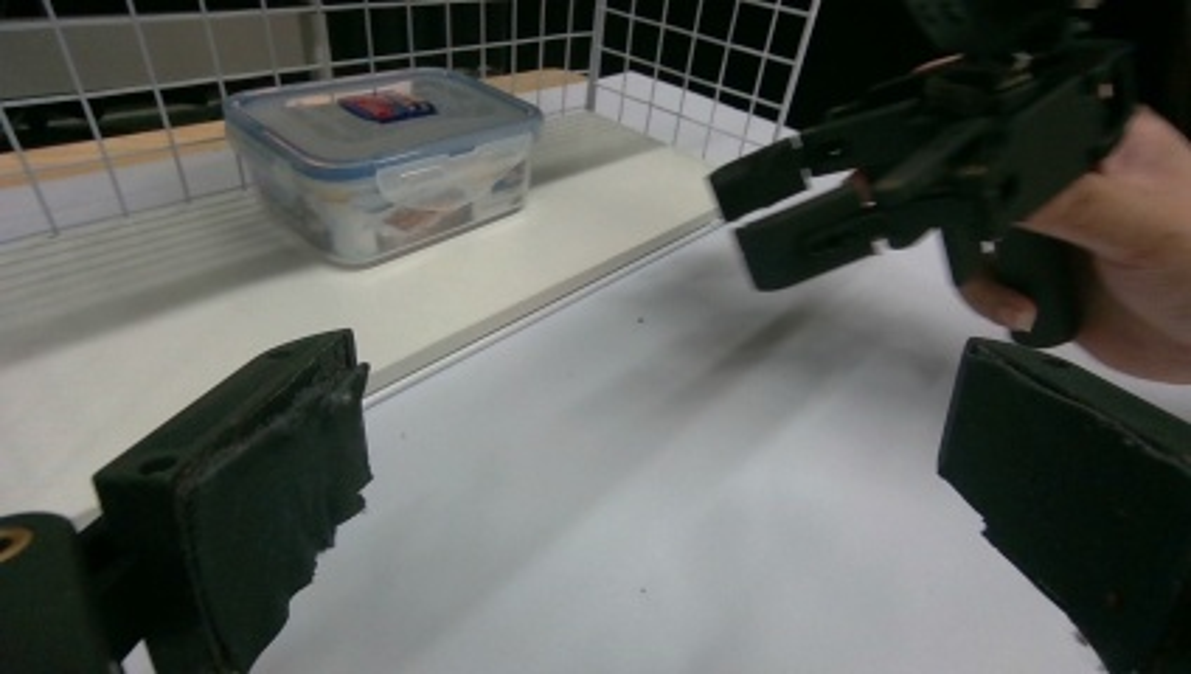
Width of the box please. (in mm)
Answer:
About 127mm.
